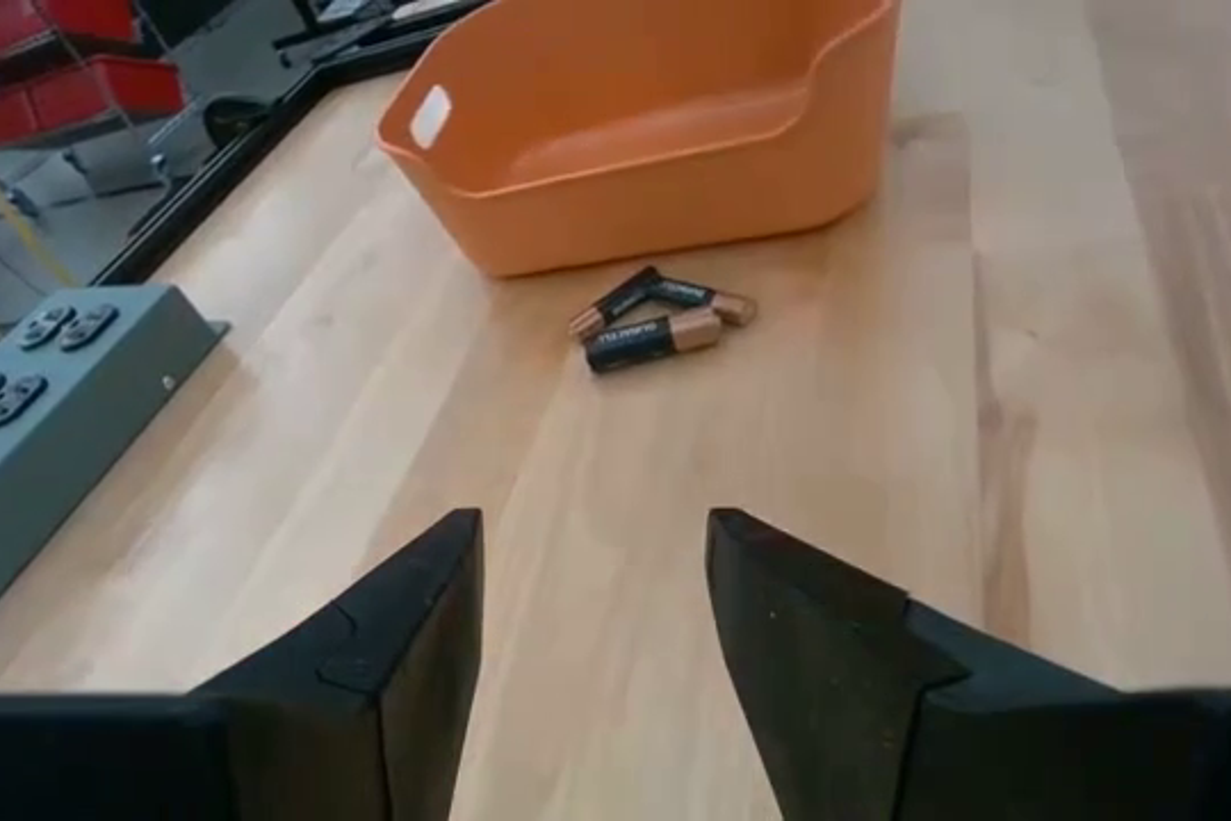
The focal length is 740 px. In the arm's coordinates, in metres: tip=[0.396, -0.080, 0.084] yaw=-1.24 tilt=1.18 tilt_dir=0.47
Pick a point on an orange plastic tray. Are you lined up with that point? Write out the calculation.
Orange plastic tray: pixel (612, 128)
Going straight down, the gripper lands at: (712, 776)
Offset right in the image: about 0.004 m
Offset up in the image: about 0.320 m
Image right, in the arm's axes = (cos(yaw), sin(yaw)) = (cos(-1.24), sin(-1.24)) = (0.325, -0.946)
Image up, in the arm's axes = (-sin(yaw), cos(yaw)) = (0.946, 0.325)
Move = offset right * image right + offset up * image up = 0.004 * (0.325, -0.946) + 0.320 * (0.946, 0.325) = (0.304, 0.100) m
Goal = tip + move = (0.396, -0.080) + (0.304, 0.100) = (0.700, 0.020) m
Distance to move = sqrt(0.304^2 + 0.100^2) = 0.320 m
Lined up (within 0.02 m)? 0.320 >= 0.02, so no
